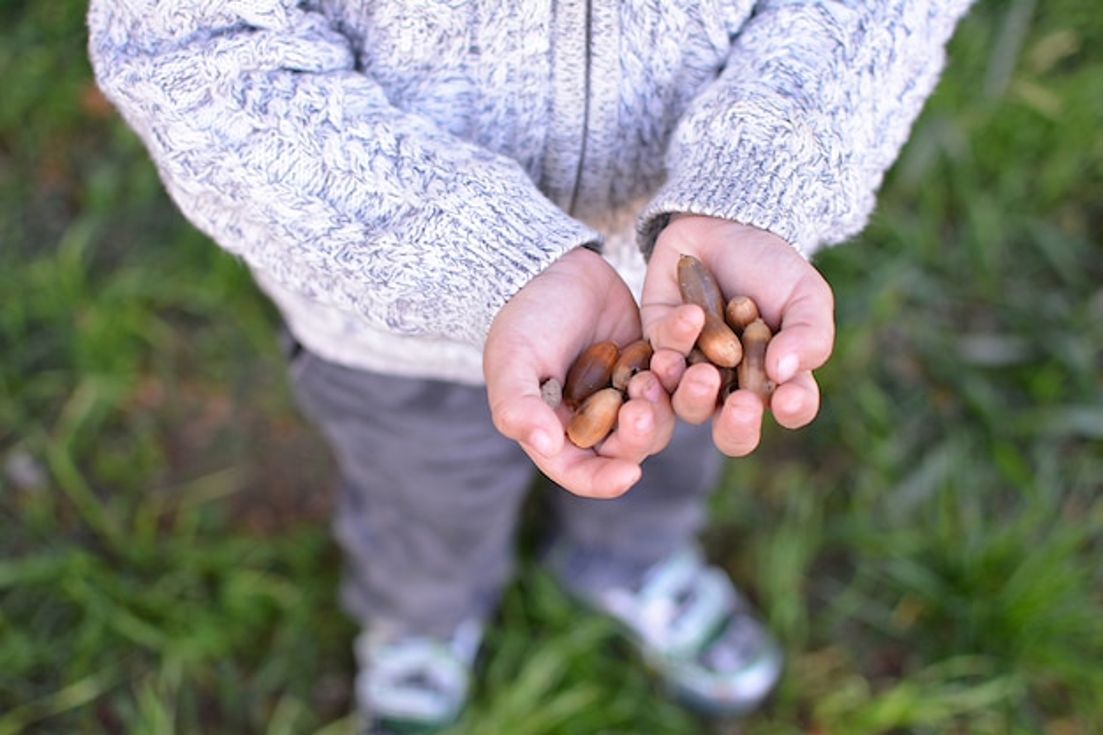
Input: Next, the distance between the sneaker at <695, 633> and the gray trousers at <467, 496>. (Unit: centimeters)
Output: Just about 24.3 cm.
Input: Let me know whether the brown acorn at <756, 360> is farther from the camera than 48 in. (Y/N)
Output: N
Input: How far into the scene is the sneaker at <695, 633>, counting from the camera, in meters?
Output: Depth: 1.085 m.
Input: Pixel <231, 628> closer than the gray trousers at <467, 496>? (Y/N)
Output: N
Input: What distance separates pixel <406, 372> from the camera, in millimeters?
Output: About 822 mm from the camera.
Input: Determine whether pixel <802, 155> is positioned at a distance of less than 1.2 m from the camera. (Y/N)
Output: Y
